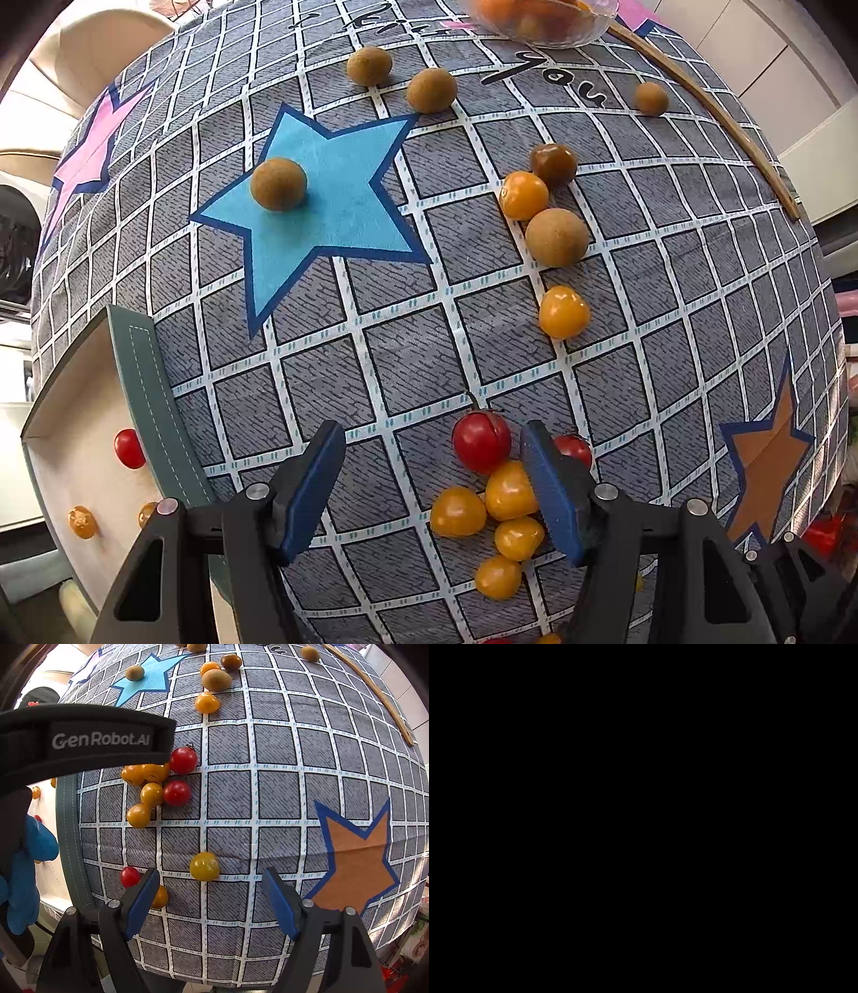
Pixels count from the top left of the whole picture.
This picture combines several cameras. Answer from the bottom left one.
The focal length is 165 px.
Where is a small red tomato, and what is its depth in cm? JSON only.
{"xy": [129, 876], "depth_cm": 12.8}
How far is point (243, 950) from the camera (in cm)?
12.0
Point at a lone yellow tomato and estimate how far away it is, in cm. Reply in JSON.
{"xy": [205, 866], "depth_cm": 11.2}
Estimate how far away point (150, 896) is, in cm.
9.0
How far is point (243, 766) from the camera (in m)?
0.121
